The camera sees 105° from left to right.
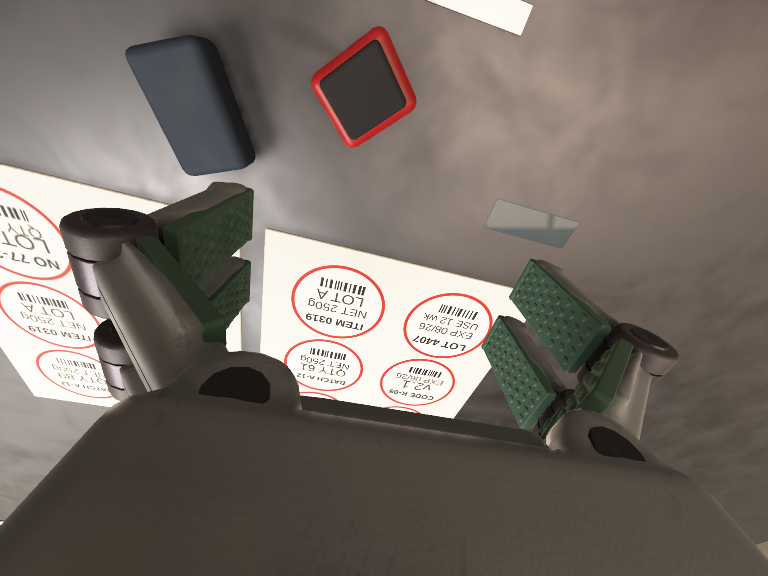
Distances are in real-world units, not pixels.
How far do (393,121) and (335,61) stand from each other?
0.04 metres

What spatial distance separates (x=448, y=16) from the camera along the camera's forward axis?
0.556 feet

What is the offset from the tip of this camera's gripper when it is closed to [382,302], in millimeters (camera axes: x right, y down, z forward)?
(-2, 18, 158)

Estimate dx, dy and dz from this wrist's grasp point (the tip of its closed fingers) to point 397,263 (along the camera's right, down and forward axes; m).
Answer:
(0.011, -0.018, 0.133)

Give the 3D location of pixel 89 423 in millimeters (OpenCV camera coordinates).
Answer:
(-423, 195, 425)

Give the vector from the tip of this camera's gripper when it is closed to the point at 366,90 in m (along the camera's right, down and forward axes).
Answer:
(-0.010, -0.103, 0.031)

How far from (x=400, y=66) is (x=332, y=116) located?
46 millimetres

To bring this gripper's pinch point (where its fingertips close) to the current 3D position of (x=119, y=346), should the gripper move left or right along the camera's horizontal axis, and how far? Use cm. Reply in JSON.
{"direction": "left", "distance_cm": 6.6}

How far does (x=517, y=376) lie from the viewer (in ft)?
0.39

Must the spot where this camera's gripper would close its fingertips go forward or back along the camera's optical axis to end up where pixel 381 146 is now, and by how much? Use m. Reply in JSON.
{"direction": "forward", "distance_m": 0.080}

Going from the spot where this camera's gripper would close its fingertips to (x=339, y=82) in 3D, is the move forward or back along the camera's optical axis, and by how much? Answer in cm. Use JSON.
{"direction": "forward", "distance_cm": 2.9}

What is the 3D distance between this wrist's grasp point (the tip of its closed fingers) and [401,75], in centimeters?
11.8

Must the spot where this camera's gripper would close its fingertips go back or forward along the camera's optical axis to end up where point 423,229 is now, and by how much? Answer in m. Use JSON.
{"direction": "forward", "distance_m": 0.117}

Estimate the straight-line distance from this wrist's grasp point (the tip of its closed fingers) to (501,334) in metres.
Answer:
0.06

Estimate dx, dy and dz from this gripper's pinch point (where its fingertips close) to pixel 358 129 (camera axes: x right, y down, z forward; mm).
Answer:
(-15, -88, 42)

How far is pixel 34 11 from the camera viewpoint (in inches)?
6.68

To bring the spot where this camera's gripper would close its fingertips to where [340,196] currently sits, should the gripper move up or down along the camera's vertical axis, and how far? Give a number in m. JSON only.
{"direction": "up", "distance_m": 0.067}

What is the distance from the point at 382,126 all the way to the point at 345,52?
40 mm

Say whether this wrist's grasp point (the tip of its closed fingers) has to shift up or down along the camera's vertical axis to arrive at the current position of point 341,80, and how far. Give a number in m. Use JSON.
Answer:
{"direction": "up", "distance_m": 0.107}

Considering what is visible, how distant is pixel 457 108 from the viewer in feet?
0.64
